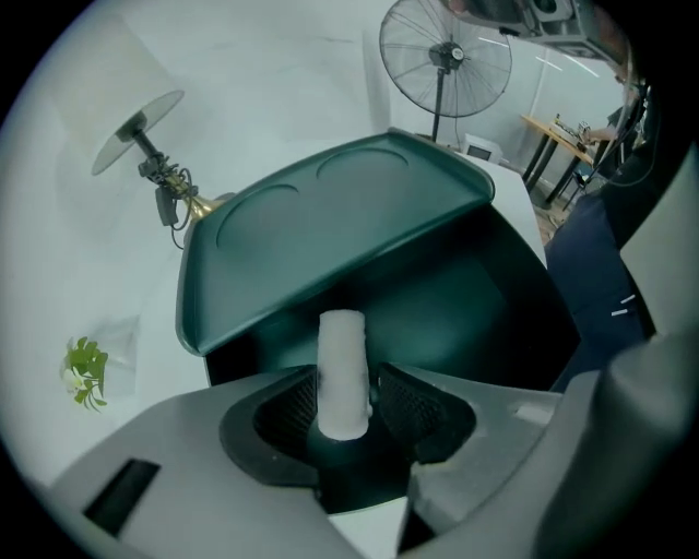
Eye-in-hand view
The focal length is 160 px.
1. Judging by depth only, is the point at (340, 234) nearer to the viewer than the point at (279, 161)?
Yes.
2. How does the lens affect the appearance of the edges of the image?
The image shows wide-angle, fisheye-like distortion, with dark, rounded corners surrounding the view.
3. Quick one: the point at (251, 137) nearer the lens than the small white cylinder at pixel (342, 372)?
No.
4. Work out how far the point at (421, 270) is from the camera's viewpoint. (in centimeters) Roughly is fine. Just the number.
15
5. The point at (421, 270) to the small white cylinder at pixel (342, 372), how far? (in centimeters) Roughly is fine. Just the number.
11
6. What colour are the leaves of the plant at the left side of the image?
The leaves of the plant are green.
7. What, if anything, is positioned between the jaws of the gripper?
A white, roughly cylindrical object
